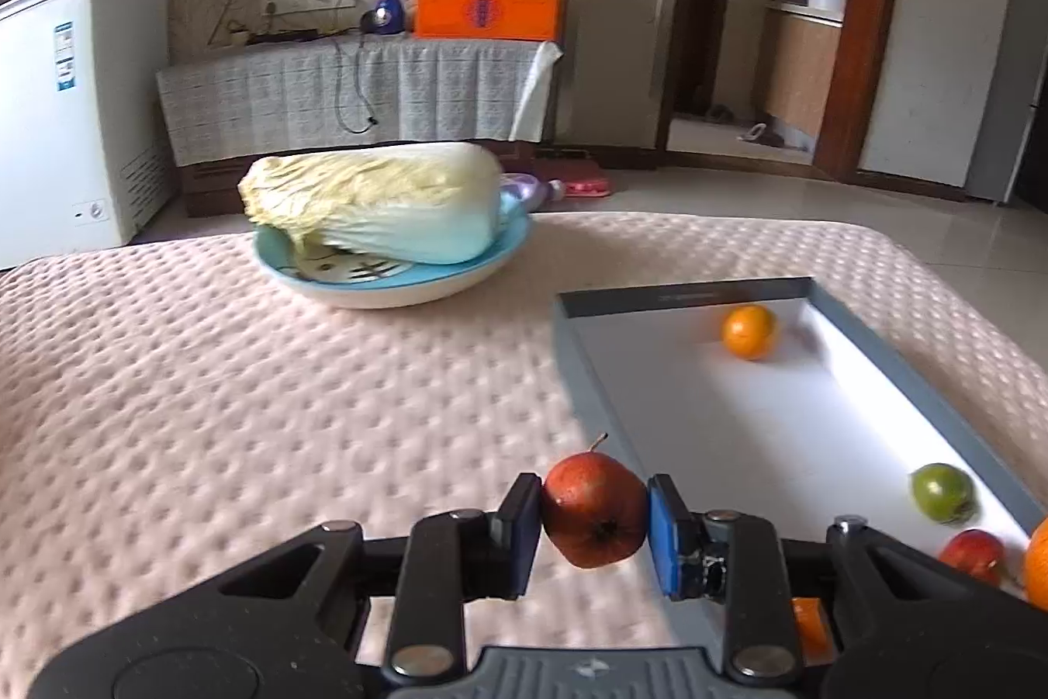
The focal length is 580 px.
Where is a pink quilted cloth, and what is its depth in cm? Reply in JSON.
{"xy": [209, 409], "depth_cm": 26.1}
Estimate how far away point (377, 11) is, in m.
1.515
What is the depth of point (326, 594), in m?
0.071
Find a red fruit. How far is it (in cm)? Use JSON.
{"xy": [973, 554], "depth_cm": 19.6}
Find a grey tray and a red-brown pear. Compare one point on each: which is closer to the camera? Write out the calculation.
Grey tray: at (582, 362), depth: about 26.4 cm
Red-brown pear: at (595, 521), depth: about 13.6 cm
Depths: 13.6 < 26.4
Closer to the camera: red-brown pear
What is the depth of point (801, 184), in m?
2.413
